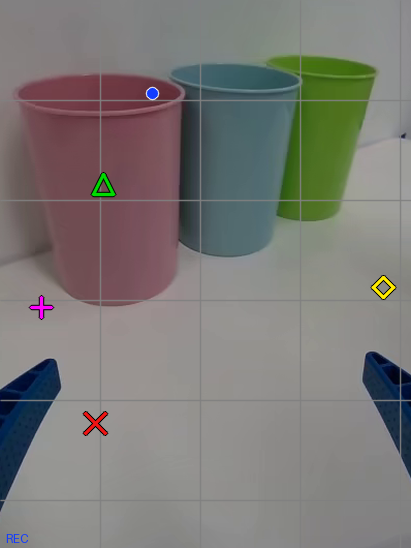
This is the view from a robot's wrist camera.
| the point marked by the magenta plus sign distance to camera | 475 millimeters |
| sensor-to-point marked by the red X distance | 356 millimeters |
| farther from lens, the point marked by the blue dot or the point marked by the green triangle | the point marked by the blue dot |
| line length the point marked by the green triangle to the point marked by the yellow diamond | 365 millimeters |
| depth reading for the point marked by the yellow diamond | 514 millimeters |
